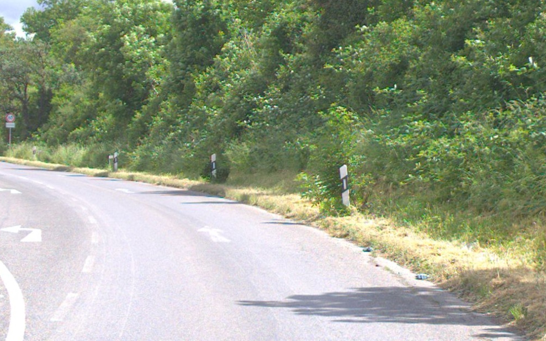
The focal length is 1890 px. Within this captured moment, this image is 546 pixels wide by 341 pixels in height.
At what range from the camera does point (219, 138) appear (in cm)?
6531

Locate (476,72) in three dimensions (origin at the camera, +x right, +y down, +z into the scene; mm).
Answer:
(3901, -1884, 36316)

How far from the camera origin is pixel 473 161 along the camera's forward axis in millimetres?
29550

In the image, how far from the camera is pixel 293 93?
59.5 m

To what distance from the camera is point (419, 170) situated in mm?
35303

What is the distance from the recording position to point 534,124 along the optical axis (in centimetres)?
2940

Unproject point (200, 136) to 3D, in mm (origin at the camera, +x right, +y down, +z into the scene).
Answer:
(-2852, -1349, 74710)

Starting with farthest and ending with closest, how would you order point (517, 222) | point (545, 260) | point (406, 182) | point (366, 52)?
point (366, 52) → point (406, 182) → point (517, 222) → point (545, 260)

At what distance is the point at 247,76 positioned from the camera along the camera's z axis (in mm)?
70904

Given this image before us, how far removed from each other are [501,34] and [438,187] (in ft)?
11.4

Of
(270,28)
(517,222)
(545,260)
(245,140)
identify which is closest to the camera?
(545,260)

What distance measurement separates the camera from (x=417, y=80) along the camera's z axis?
4171 centimetres

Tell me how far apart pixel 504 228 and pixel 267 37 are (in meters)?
47.2

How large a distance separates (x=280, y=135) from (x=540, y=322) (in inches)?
1698

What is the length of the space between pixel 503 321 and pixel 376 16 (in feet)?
118

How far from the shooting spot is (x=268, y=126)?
59847mm

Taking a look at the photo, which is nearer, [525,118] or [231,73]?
[525,118]

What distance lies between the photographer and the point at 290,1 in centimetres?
7192

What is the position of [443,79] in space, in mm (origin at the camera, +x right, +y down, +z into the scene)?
(3412, -1814, 37933)

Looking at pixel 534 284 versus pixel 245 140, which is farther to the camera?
pixel 245 140

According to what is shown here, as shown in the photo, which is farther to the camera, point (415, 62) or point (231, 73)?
point (231, 73)

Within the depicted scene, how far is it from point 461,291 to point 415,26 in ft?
77.7

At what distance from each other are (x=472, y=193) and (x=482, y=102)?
3.71m
